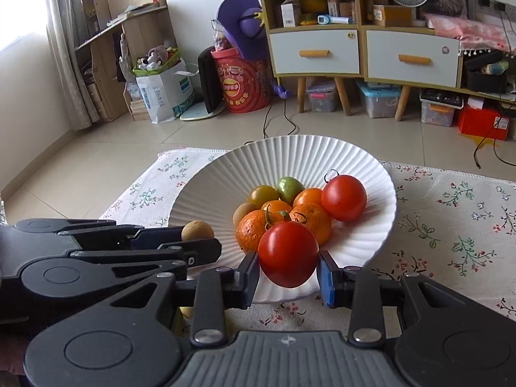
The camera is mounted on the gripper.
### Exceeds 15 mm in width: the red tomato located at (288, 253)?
yes

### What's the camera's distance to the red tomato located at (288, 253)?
The red tomato located at (288, 253) sits about 12 cm away.

